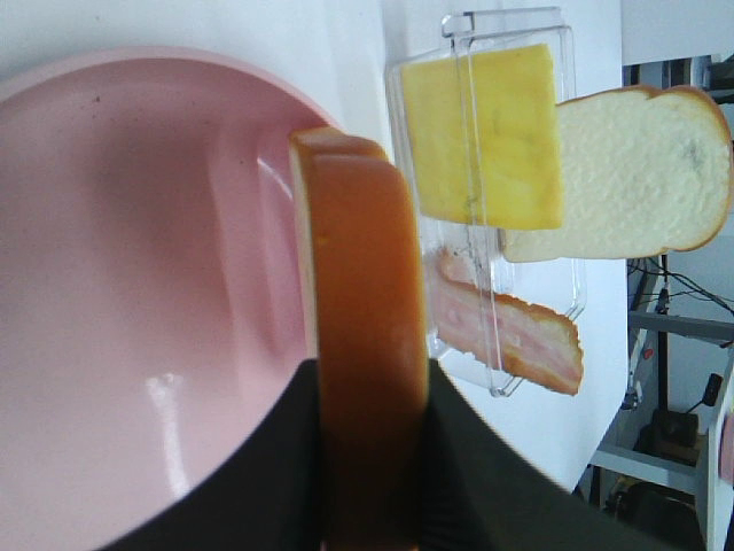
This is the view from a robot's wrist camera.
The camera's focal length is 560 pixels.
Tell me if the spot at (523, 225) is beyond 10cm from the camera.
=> yes
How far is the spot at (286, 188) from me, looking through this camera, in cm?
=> From where the picture was taken, the spot at (286, 188) is about 23.2cm away.
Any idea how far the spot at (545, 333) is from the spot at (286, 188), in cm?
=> The vector from the spot at (545, 333) to the spot at (286, 188) has a length of 14.1cm.
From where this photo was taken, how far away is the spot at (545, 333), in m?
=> Along the camera's viewing axis, the spot at (545, 333) is 0.272m out.
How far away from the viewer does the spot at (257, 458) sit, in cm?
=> From where the picture was taken, the spot at (257, 458) is about 8.0cm away.
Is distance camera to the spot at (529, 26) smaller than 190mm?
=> no
